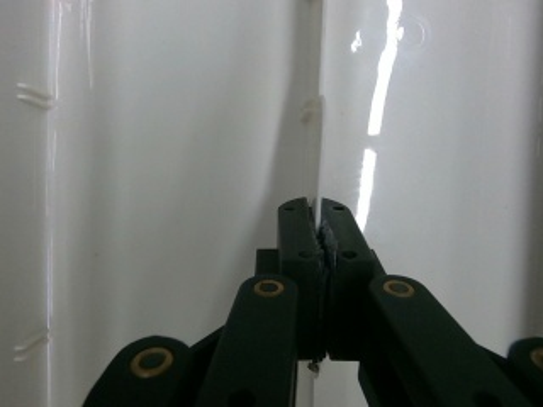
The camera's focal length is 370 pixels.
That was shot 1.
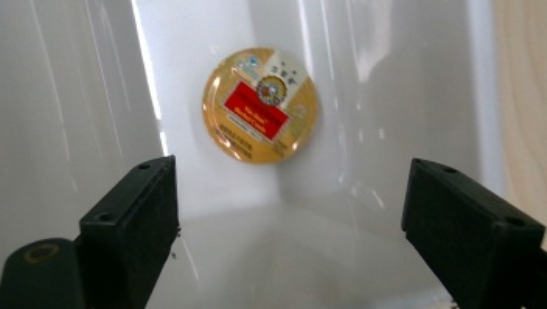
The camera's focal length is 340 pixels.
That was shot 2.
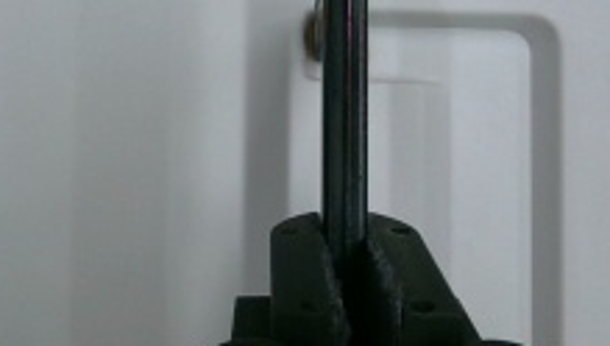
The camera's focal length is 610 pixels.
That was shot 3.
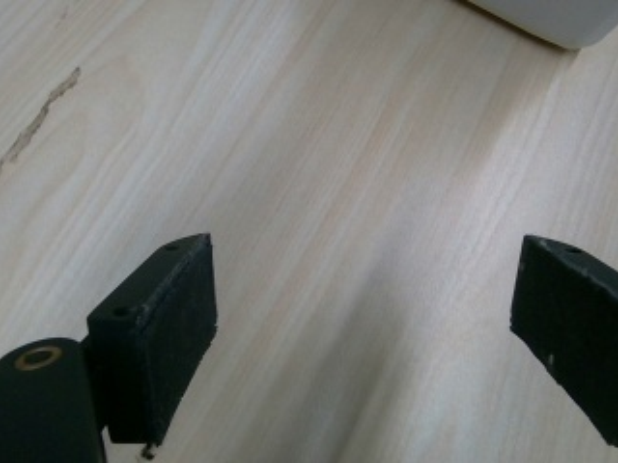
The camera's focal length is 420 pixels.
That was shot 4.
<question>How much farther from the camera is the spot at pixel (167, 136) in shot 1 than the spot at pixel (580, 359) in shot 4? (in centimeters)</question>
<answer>10.6</answer>
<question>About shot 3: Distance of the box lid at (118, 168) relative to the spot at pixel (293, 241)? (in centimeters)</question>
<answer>7.4</answer>
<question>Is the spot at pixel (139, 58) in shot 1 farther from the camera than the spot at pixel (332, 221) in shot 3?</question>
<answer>Yes</answer>
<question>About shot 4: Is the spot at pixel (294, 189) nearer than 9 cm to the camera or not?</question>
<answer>No</answer>
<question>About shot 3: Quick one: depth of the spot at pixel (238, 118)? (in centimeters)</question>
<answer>15.6</answer>
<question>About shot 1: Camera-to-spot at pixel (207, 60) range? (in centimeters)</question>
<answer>18.2</answer>
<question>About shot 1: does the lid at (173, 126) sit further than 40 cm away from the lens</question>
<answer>No</answer>
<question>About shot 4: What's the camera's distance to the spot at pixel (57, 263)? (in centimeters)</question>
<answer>15.9</answer>
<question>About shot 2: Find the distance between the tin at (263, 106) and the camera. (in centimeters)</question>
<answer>20.0</answer>
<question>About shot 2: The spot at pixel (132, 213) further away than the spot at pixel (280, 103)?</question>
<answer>No</answer>
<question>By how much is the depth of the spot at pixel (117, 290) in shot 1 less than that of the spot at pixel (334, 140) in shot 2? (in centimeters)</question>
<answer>5.2</answer>
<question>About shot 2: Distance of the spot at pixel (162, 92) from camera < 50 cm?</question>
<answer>Yes</answer>
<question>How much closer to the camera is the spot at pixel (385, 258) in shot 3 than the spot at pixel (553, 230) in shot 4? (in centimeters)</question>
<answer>8.0</answer>
